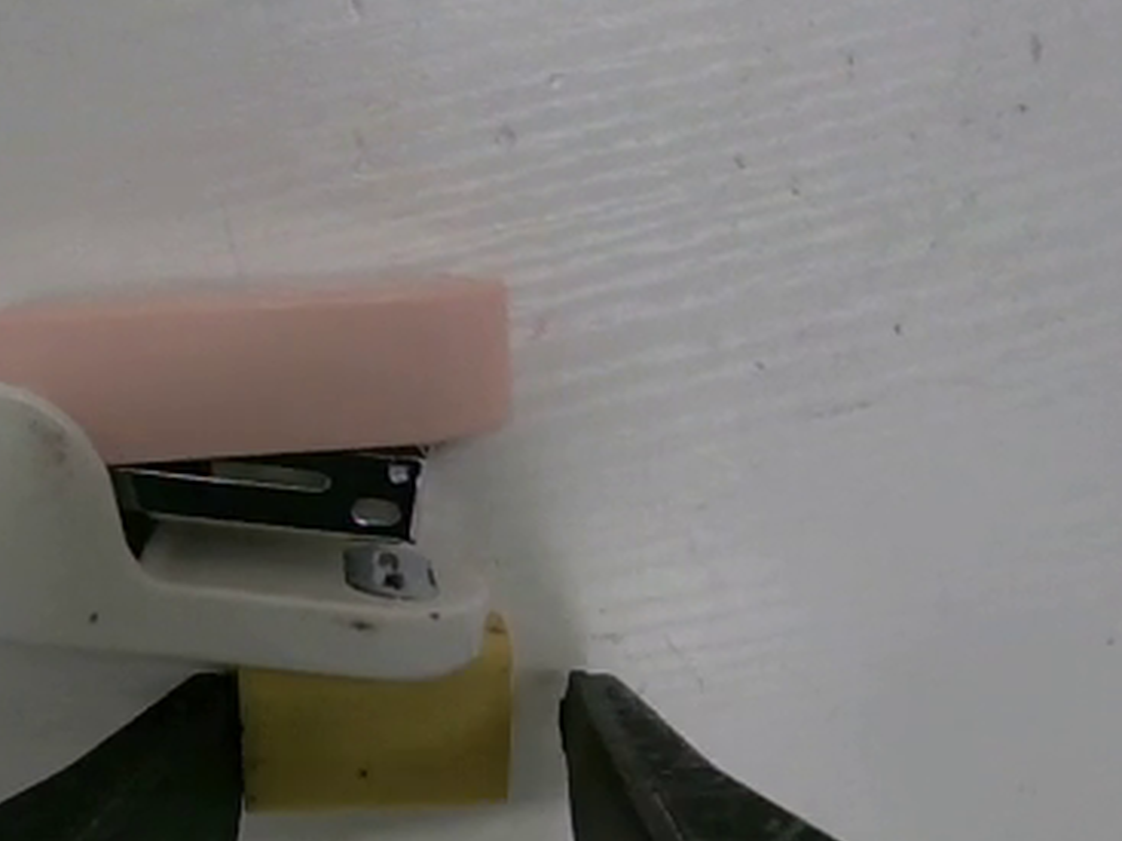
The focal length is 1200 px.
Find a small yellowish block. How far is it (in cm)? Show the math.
Position in the image: (371, 738)
Edges: (243, 730), (511, 708)
Apparent size = √((511 - 243)² + (730 - 708)²) = 269 px
True size ≈ 3.2 cm
Distance from the camera = focal length × true size / apparent size = 1200 × 3.2 / 269 = 14.3 cm
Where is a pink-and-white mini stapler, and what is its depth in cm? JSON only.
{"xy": [197, 454], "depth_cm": 11.8}
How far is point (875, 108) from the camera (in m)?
0.136
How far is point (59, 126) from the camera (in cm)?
12.8
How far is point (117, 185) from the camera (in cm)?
13.0
